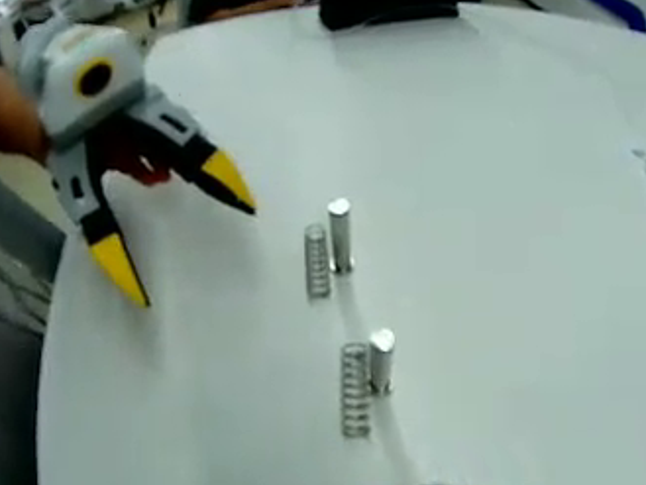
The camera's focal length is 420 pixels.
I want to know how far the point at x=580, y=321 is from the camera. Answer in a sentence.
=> The range from the camera to the point at x=580, y=321 is 23.5cm.
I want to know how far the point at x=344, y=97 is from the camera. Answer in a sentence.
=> The range from the camera to the point at x=344, y=97 is 42.7cm.
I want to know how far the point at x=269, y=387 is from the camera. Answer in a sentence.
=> The range from the camera to the point at x=269, y=387 is 23.1cm.
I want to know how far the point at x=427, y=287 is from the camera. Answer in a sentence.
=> The range from the camera to the point at x=427, y=287 is 26.4cm.
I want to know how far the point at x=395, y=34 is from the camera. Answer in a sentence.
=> The range from the camera to the point at x=395, y=34 is 54.6cm.
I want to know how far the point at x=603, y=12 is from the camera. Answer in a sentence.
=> The range from the camera to the point at x=603, y=12 is 203.2cm.
